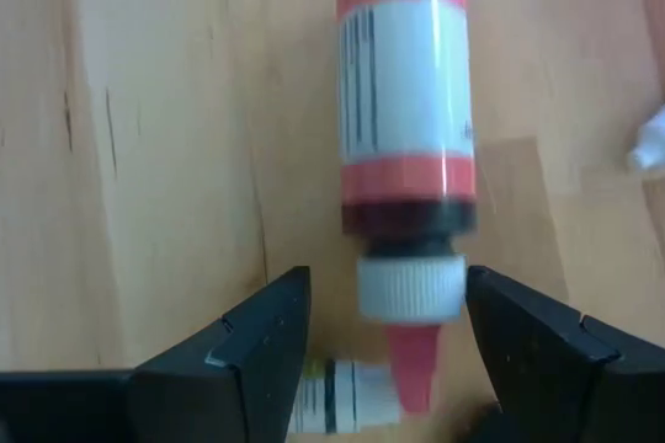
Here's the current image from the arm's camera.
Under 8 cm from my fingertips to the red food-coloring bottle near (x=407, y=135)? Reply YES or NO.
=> YES
